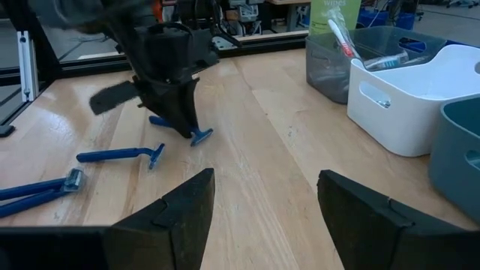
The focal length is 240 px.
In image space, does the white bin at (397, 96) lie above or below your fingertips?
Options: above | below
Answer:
above
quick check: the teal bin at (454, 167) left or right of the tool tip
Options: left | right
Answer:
right
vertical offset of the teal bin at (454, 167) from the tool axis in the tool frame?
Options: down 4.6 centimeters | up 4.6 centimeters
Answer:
down 4.6 centimeters
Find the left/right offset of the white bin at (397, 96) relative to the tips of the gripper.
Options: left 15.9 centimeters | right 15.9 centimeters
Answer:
right 15.9 centimeters
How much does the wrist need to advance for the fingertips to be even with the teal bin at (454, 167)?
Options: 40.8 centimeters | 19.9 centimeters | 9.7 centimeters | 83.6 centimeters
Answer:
9.7 centimeters
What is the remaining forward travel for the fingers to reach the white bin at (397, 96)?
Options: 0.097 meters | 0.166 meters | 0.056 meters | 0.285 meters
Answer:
0.166 meters
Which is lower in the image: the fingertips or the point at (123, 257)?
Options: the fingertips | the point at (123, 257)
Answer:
the point at (123, 257)
